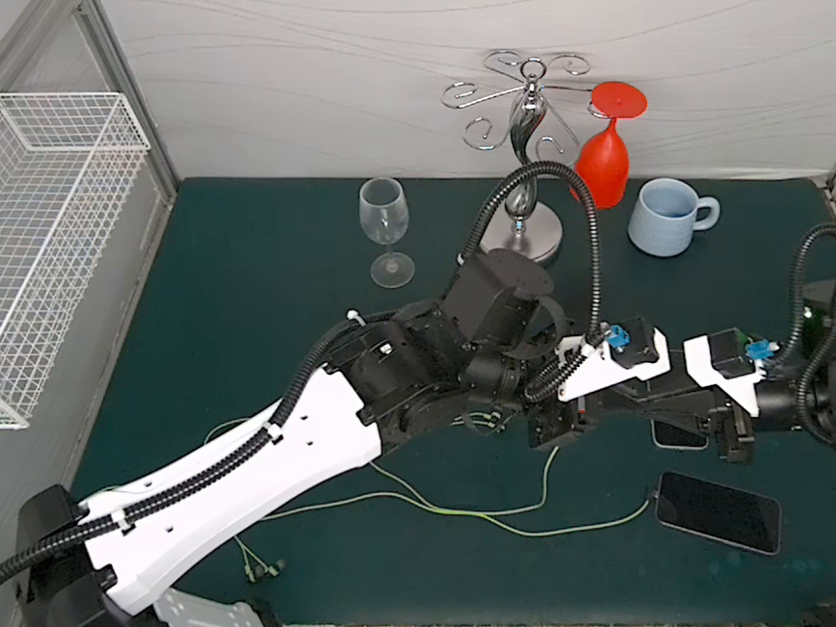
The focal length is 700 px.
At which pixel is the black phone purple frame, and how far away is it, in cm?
(690, 501), 87.5 cm
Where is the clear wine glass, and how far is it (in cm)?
(382, 203), 99.0 cm
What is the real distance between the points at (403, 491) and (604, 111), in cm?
55.0
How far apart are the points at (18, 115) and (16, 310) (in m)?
0.31
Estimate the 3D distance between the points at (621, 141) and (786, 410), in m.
0.48
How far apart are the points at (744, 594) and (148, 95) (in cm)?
110.0
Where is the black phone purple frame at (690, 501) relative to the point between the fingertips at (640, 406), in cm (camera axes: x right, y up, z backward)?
11.3, -16.9, -23.0
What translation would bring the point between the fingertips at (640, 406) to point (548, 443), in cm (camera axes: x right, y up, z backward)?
-9.0, -1.7, 5.9
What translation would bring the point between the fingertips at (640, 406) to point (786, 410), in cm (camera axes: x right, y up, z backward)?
11.6, 0.5, 3.9
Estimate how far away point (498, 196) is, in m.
0.50
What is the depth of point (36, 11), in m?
0.89
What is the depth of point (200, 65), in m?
1.08
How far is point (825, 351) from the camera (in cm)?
58.6
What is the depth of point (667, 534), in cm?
86.2
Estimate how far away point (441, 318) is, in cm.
53.4
